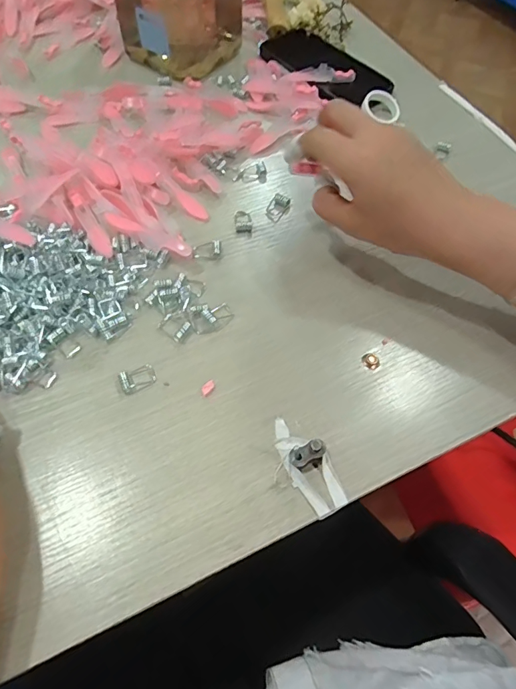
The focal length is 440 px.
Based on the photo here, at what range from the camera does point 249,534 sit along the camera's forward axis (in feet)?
0.825

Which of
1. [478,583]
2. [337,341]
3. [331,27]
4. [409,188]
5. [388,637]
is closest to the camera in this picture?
[409,188]

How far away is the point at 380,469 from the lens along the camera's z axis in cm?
27.3

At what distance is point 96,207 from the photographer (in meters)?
0.361

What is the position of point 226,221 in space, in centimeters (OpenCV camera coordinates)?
(-2.6, -10.4, 37.3)

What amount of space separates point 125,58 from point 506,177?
43.3 centimetres

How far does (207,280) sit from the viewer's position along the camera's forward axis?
34.1 centimetres

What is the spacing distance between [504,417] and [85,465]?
272 millimetres

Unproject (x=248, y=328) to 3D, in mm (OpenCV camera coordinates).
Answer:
(-7, -11, 321)

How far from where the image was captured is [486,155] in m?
0.458

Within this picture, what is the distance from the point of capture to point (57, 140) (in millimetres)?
410

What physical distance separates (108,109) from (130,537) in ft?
1.298

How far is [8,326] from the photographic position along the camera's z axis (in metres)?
0.305

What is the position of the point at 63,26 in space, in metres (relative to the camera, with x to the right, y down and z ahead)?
(-0.231, -0.378, 0.524)

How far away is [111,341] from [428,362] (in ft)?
0.737

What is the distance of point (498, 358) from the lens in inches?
12.42

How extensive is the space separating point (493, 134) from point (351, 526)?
17.09 inches

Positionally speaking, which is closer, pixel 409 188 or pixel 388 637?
pixel 409 188

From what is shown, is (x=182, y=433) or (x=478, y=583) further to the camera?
(x=478, y=583)

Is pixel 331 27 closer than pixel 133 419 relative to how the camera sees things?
No

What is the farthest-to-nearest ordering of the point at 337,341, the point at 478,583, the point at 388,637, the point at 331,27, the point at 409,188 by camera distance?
1. the point at 331,27
2. the point at 388,637
3. the point at 478,583
4. the point at 337,341
5. the point at 409,188

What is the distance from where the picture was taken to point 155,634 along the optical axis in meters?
0.413

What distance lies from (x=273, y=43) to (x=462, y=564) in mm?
552
